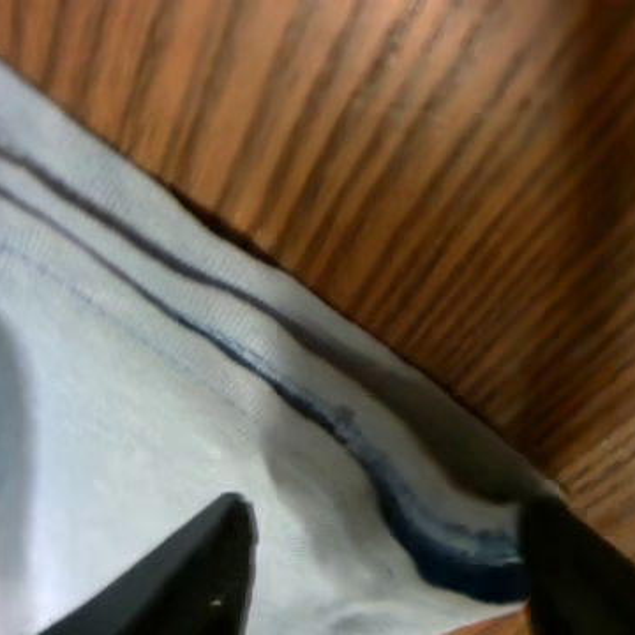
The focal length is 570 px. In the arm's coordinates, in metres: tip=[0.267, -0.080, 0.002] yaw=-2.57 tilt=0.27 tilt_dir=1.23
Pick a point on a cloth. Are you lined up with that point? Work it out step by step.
Cloth: at (90, 373)
Where the gripper would land: (394, 484)
Error right in the image ≈ -0.060 m
Error up in the image ≈ 0.011 m
Image right, in the arm's axes = (cos(yaw), sin(yaw)) = (cos(-2.57), sin(-2.57)) = (-0.841, -0.541)
Image up, in the arm's axes = (-sin(yaw), cos(yaw)) = (0.541, -0.841)
Move = error right × image right + error up × image up = -0.060 × (-0.841, -0.541) + 0.011 × (0.541, -0.841) = (0.056, 0.023) m
New position = tip + move = (0.267, -0.080) + (0.056, 0.023) = (0.323, -0.057) m
Distance to move = √(0.056² + 0.023²) = 0.061 m
Lined up (within 0.02 m)? 0.061 ≥ 0.02, so no
